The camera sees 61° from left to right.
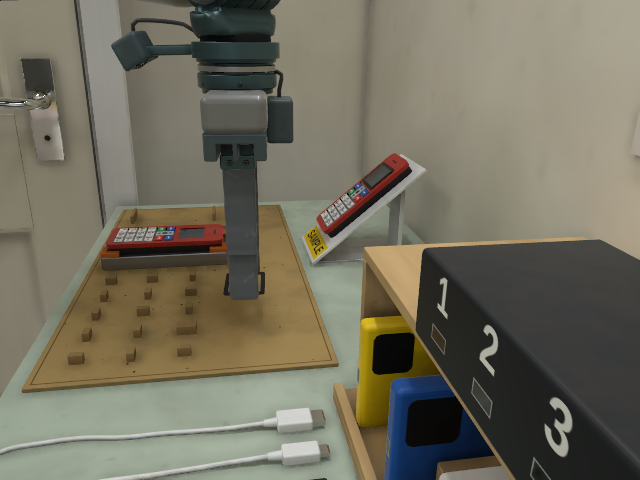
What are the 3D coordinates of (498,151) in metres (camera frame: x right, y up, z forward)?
(0.171, 0.085, 0.521)

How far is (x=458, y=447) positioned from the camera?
0.946ft

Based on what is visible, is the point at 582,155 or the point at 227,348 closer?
the point at 582,155

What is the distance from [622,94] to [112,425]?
40.7 centimetres

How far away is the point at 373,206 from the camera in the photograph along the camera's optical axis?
0.64 metres

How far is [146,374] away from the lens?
1.380 ft

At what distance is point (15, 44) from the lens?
0.78 metres

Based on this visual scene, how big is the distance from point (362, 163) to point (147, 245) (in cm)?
53.1

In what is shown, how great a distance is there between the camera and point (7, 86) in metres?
0.79

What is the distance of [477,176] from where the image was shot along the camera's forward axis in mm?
566

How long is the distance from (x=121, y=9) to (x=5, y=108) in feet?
0.85

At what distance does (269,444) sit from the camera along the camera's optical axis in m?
0.36

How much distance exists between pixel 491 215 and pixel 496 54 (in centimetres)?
15.4

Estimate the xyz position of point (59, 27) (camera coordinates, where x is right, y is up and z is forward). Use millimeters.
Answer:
(-374, 305, 778)

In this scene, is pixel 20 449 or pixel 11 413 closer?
pixel 20 449

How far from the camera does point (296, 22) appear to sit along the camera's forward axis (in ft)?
3.06

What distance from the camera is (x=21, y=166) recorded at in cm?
83.3

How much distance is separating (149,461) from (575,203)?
1.147 feet

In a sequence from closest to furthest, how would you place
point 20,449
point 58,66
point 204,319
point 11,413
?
1. point 20,449
2. point 11,413
3. point 204,319
4. point 58,66

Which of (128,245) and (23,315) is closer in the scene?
(128,245)

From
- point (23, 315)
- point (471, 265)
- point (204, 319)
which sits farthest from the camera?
point (23, 315)

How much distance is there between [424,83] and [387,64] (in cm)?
17.1

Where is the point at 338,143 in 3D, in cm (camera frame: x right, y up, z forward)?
(3.5, 18.1, 101.9)
